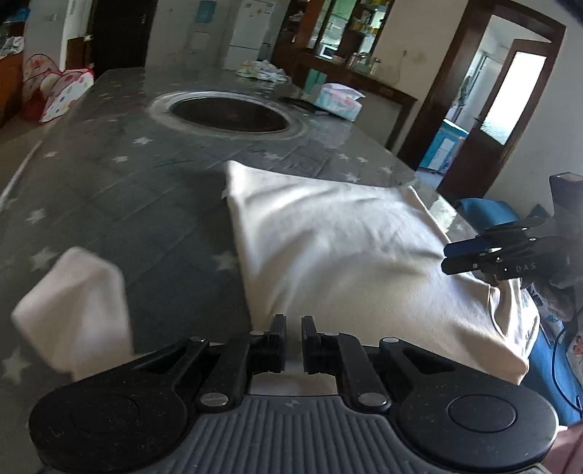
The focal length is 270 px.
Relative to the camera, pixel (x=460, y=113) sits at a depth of 2.905m.
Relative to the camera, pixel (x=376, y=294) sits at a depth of 0.213m.
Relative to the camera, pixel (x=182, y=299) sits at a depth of 0.170m.
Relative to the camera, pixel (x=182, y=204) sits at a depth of 0.236m.
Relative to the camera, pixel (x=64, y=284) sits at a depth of 0.127m.
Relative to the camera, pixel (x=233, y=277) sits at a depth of 0.197m.
